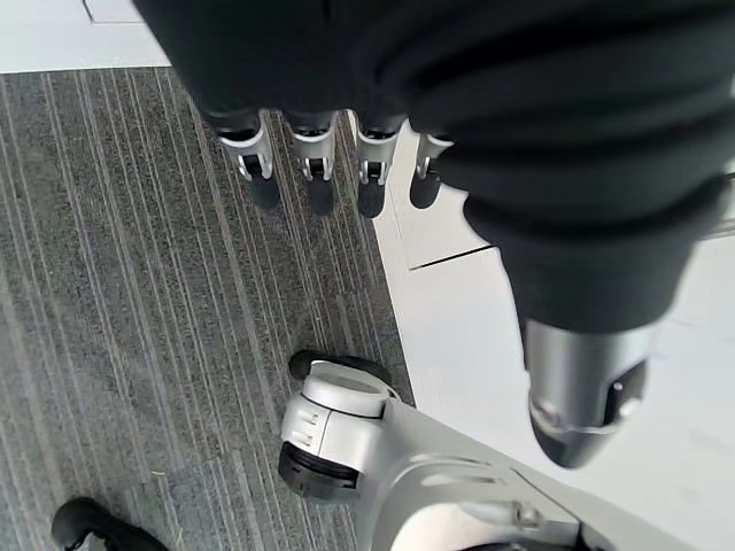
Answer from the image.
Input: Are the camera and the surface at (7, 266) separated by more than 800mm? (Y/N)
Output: N.
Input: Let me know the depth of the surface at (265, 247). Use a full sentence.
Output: From where the picture was taken, the surface at (265, 247) is about 629mm away.
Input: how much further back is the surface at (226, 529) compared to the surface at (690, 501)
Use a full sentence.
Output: Measured from the camera, the surface at (226, 529) sits behind the surface at (690, 501) by 314mm.
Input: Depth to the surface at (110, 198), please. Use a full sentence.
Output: The surface at (110, 198) lies at roughly 555mm from the camera.
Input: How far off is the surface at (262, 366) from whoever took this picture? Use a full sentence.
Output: The depth at the surface at (262, 366) is 615mm.
